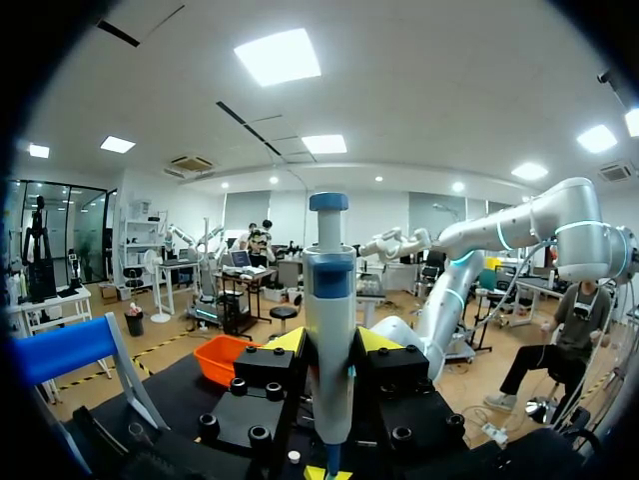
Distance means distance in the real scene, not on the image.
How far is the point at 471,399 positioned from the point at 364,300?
128.8 centimetres

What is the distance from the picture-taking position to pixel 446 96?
1.424 m

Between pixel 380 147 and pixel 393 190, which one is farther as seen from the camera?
pixel 393 190

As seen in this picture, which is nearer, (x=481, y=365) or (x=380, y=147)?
(x=481, y=365)

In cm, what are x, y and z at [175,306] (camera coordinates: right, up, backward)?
(-253.6, -91.9, -272.3)

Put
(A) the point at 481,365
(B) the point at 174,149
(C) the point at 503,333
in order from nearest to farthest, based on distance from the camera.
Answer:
(A) the point at 481,365 < (C) the point at 503,333 < (B) the point at 174,149

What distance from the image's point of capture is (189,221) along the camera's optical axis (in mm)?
4708

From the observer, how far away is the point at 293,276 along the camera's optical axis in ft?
13.336

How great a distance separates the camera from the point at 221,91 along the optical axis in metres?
1.465

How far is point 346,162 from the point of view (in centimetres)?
358.9

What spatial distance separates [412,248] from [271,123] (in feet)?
7.331

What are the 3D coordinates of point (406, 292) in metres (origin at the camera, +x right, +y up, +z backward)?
(1.864, -1.012, -4.818)

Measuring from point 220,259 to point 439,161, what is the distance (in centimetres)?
394.5

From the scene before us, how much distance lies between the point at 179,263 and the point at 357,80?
131.25 inches

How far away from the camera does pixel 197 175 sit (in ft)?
13.178

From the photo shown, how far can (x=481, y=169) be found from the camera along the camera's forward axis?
2947 mm

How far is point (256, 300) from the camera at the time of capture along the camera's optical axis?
11.540ft
